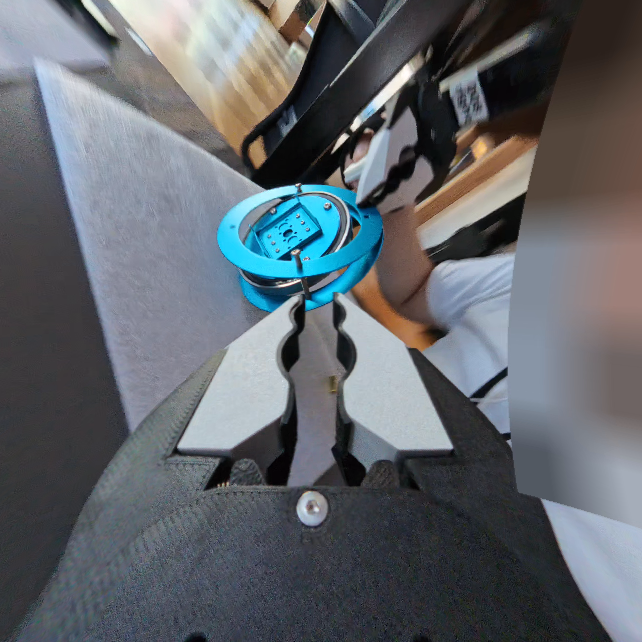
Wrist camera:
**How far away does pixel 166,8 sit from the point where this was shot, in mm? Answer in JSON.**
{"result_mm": 1994}

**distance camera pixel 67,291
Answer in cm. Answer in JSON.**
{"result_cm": 13.0}

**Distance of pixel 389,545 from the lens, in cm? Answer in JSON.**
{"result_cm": 4.5}

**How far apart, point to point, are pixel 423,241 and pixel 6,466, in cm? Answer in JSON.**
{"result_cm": 474.6}

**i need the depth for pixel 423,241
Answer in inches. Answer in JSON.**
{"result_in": 169.3}

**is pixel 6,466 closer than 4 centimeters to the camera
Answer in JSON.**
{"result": false}

